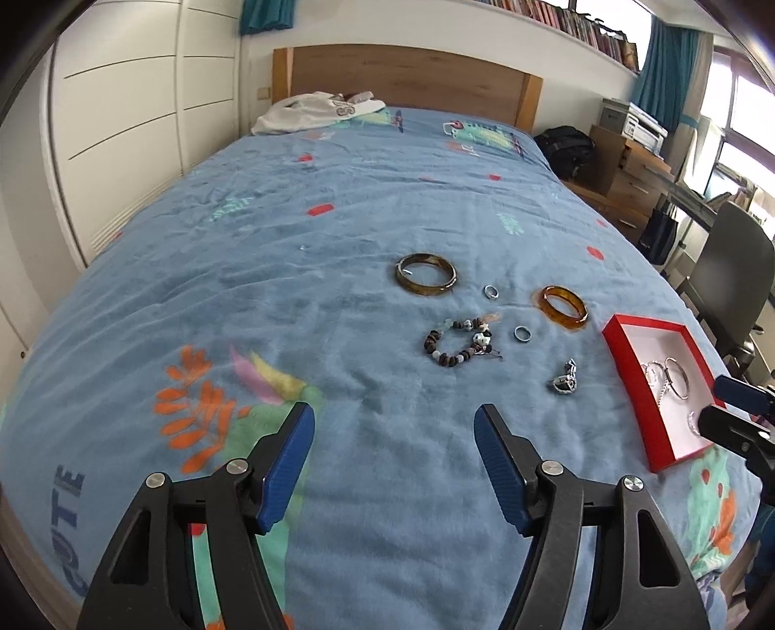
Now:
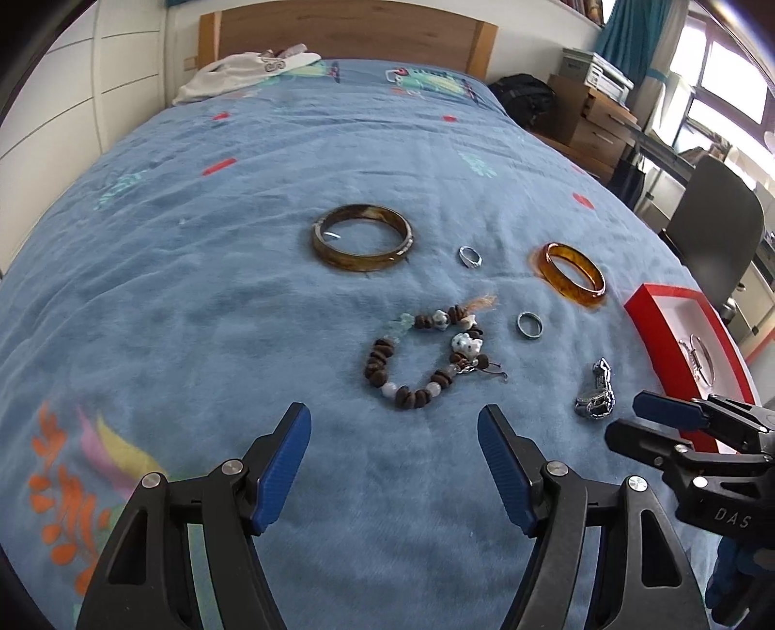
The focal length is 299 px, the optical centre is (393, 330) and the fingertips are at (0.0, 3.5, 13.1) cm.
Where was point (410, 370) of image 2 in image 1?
[448, 347]
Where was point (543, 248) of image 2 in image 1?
[543, 289]
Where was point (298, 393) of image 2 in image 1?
[388, 350]
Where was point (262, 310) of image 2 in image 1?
[369, 308]
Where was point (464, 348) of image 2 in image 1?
[479, 340]
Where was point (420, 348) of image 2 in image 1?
[455, 338]
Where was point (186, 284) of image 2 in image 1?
[317, 288]
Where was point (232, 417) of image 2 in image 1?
[350, 358]
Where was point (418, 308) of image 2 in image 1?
[455, 317]
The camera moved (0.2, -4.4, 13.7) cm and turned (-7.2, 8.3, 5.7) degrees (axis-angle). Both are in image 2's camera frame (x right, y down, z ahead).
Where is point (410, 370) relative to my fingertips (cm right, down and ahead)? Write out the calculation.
In image 1: (448, 347)
Lens distortion: small
Without the rotation = (448, 347) rotated by (7.2, -8.3, -5.7) degrees = (404, 306)
Shift in y = 306 - 370 = -64 px
Pixels from centre = 306 - 330 = -24 px
Depth = (focal length * move down - pixels from centre * move ahead) / shift = (299 * (-4.4) - (-24) * 13.7) / (-64) = (-1315.6 - (-328.8)) / (-64) = -986.8 / (-64) = 15.4 cm
Right of the camera = (x - centre x) * depth / focal length = (410 - 393) * 15.4 / 299 = 0.9 cm
Down from the camera = (y - centre y) * depth / focal length = (370 - 330) * 15.4 / 299 = 2.1 cm
From the fingertips = (right, down, depth) - fingertips = (0.9, 2.1, 15.4) - (0.0, 3.5, 13.1) = (0.9, -1.4, 2.3) cm
Would closing now pinch that exact spot? no
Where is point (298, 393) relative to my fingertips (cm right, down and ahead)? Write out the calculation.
In image 1: (388, 350)
Lens distortion: small
Without the rotation = (388, 350) rotated by (7.2, -8.3, -5.7) degrees = (344, 315)
Shift in y = 315 - 393 = -78 px
Pixels from centre = 315 - 330 = -15 px
Depth = (focal length * move down - pixels from centre * move ahead) / shift = (299 * (-4.4) - (-15) * 13.7) / (-78) = (-1315.6 - (-205.5)) / (-78) = -1110.1 / (-78) = 14.2 cm
Right of the camera ≈ -4.8 cm
Down from the camera ≈ 3.2 cm
From the fingertips = (right, down, depth) - fingertips = (-4.8, 3.2, 14.2) - (0.0, 3.5, 13.1) = (-4.8, -0.3, 1.1) cm
Would closing now pinch that exact spot? maybe
